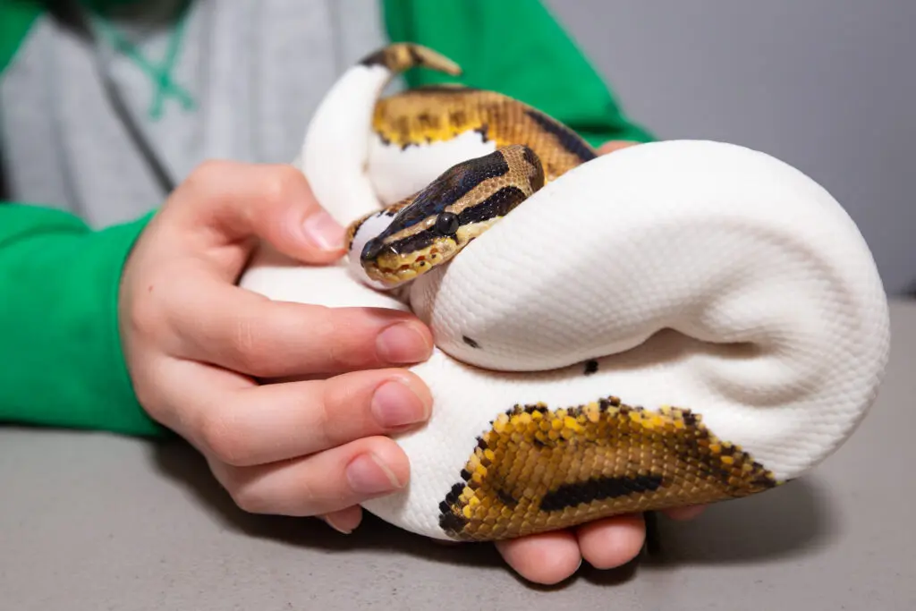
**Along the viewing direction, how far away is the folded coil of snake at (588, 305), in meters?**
The camera is 0.327 m from the folded coil of snake at (588, 305).

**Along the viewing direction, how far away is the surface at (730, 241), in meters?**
The camera is 0.314 m from the surface at (730, 241).

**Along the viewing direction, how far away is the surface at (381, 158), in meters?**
The camera is 0.456 m from the surface at (381, 158).

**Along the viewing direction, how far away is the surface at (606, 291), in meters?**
The camera is 0.324 m from the surface at (606, 291).

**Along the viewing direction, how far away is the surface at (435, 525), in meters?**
The camera is 0.367 m from the surface at (435, 525).

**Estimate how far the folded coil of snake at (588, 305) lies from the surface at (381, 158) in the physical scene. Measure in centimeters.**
About 16.6 cm.

